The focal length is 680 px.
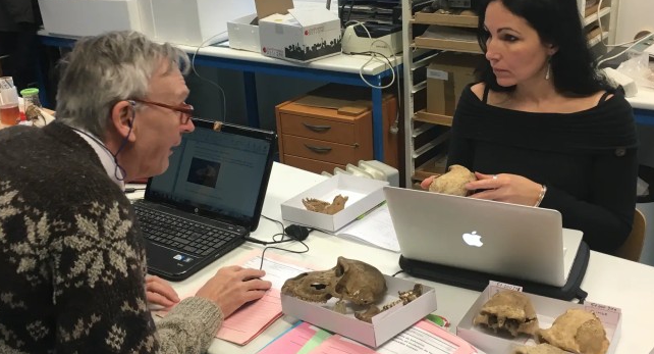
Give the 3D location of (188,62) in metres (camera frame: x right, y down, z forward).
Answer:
(-0.26, -0.22, 1.30)

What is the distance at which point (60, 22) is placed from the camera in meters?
3.83

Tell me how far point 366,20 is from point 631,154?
5.55 ft

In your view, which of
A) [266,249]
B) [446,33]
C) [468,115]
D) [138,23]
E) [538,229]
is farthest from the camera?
[138,23]

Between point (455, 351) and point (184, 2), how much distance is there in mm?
2617

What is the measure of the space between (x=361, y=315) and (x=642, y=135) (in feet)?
7.68

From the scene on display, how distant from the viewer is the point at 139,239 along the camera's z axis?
3.43 feet

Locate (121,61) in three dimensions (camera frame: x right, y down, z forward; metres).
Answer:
(-0.34, -0.19, 1.12)

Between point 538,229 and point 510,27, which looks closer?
point 538,229

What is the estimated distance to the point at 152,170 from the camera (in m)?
1.23

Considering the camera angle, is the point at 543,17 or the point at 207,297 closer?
the point at 207,297

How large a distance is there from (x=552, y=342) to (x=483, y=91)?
35.7 inches

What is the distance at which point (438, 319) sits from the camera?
1.22 metres

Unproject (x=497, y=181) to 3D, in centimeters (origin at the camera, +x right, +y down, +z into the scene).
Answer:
(36, 1, 140)

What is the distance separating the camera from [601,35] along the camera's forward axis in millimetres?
2750

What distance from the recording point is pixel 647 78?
7.92ft

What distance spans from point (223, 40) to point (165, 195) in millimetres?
1843

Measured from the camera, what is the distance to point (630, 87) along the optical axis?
90.0 inches

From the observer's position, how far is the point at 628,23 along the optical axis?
288cm

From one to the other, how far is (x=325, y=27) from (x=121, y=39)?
6.14ft

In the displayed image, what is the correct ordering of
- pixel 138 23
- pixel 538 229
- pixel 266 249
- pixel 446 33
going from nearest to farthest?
pixel 538 229
pixel 266 249
pixel 446 33
pixel 138 23

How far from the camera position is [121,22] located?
11.6 feet

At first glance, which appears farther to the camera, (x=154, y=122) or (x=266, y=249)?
(x=266, y=249)
